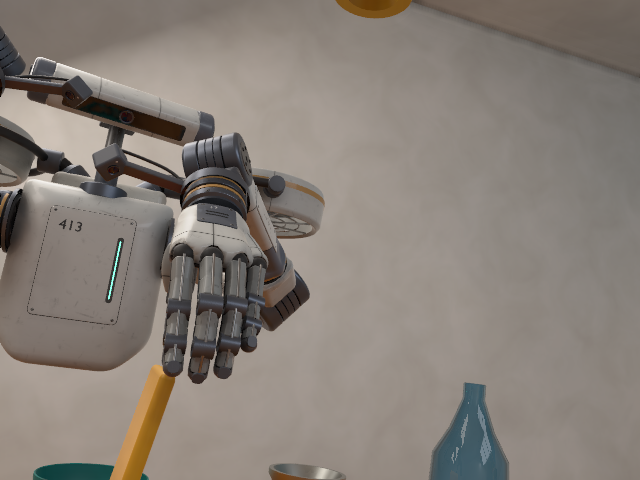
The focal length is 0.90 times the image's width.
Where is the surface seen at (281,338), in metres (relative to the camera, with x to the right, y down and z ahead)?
(-0.208, 0.531, 3.116)

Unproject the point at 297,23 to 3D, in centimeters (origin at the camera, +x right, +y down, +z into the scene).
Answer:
(-13.5, -130.1, 347.2)

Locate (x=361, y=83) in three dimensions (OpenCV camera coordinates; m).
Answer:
(0.254, -0.959, 3.538)

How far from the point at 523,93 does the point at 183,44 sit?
7.388ft

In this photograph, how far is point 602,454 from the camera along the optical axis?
3.620 metres

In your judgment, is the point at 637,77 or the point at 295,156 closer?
the point at 295,156

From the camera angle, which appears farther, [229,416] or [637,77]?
[637,77]

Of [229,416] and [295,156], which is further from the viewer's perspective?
[295,156]

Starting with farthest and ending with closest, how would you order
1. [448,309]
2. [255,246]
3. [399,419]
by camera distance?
[448,309] → [399,419] → [255,246]

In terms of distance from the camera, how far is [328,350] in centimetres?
318.5

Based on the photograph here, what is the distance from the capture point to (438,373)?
3.367 metres

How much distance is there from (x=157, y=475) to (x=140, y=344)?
2.152 m

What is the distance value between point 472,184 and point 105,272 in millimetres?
3056

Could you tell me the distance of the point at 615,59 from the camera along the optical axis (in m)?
4.094

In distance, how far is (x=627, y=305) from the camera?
388.1cm

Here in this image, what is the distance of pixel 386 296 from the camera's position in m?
3.348

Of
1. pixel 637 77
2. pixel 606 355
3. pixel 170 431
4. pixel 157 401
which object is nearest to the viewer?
pixel 157 401

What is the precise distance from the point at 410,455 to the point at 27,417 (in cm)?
198.0

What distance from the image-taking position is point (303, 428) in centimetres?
307.0

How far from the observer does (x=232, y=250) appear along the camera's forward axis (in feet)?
1.445

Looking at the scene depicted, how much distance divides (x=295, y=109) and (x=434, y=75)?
0.990 meters

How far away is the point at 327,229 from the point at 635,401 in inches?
92.44

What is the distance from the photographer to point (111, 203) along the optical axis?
3.180ft
